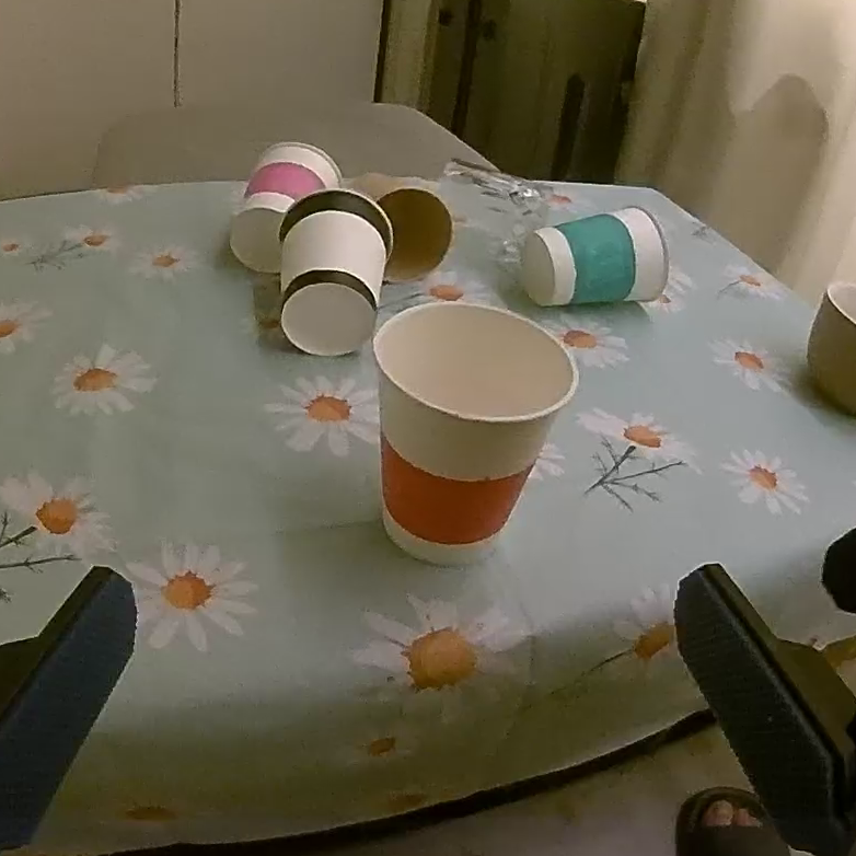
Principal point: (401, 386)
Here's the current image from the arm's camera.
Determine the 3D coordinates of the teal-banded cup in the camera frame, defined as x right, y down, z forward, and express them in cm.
(14.2, -9.1, 44.3)
